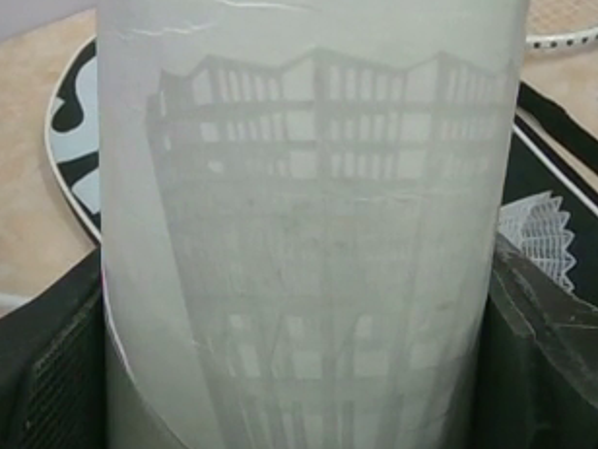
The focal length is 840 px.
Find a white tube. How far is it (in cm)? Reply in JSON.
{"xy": [323, 61], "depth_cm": 8.2}
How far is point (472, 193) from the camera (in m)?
0.094
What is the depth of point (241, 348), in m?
0.090
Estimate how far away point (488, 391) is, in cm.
10.1
